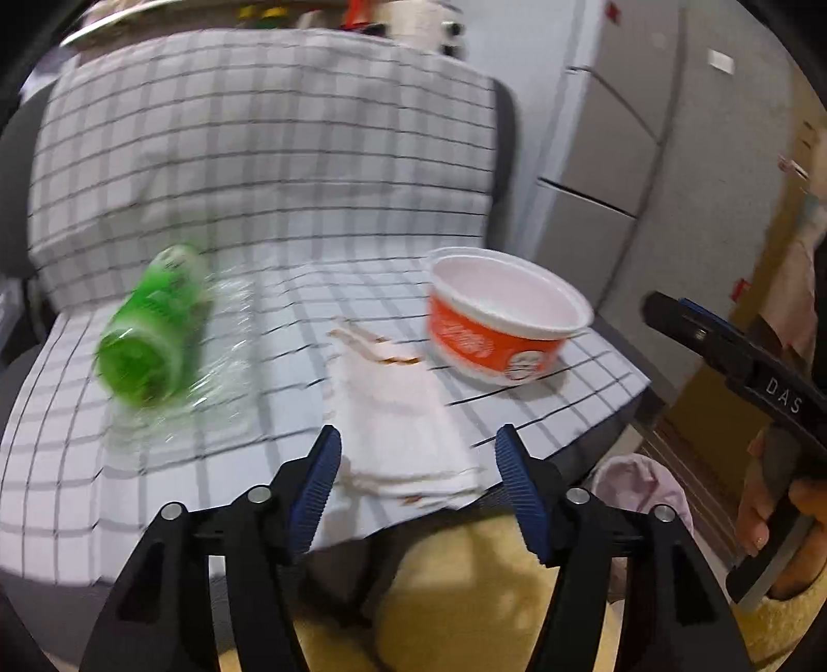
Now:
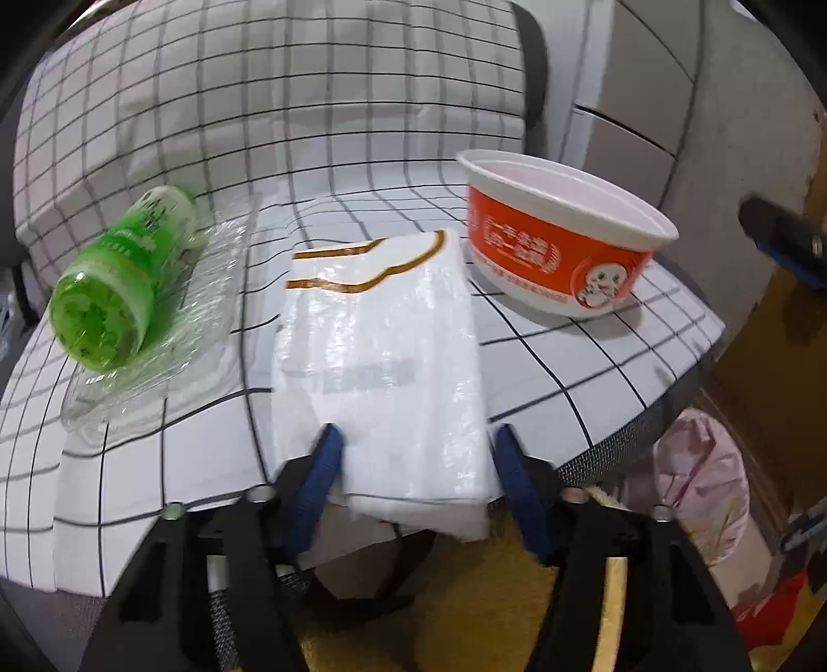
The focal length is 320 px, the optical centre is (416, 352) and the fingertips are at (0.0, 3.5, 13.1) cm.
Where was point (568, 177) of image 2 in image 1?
[516, 266]
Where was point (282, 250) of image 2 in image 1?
[284, 323]
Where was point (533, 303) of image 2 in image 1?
[475, 375]
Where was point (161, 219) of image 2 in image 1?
[184, 283]
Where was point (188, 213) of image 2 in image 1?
[202, 273]
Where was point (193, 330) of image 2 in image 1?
[219, 385]
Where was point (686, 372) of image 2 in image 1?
[600, 422]
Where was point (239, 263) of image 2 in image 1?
[249, 330]
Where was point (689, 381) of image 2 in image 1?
[604, 429]
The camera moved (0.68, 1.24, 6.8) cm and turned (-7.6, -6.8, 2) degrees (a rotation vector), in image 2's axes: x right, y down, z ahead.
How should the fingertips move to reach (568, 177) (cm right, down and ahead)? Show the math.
Same point in image 1: (516, 266)
Lens distortion: too large to triangulate
Depth by eye ≈ 20.6 cm
Right of the camera ≈ 12.1 cm
Down from the camera ≈ -14.0 cm
Offset = (right, down, depth) - fingertips = (12.1, -14.0, 20.6) - (0.0, 3.5, 13.1) = (12.1, -17.5, 7.5) cm
Is that point where the fingertips would close? no
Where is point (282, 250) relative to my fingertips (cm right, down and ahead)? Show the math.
Same point in image 1: (284, 323)
Lens distortion: large, but it has little effect on this depth
With the camera's turn undone = (284, 323) rotated by (7.6, 6.8, -2) degrees = (323, 285)
Shift in x = 323 - 282 = 41 px
Pixels from centre = 323 - 416 = -93 px
Depth = (focal length × move right - pixels from centre × move ahead) / shift = (320 × 0.68 - (-93) × 6.8) / 41 = (217.6 - (-632.4)) / 41 = 850 / 41 = 20.7 cm
Right of the camera ≈ -9.6 cm
Down from the camera ≈ -7.3 cm
Offset = (right, down, depth) - fingertips = (-9.6, -7.3, 20.7) - (0.0, 3.5, 13.1) = (-9.6, -10.8, 7.6) cm
Is that point where the fingertips would close? no
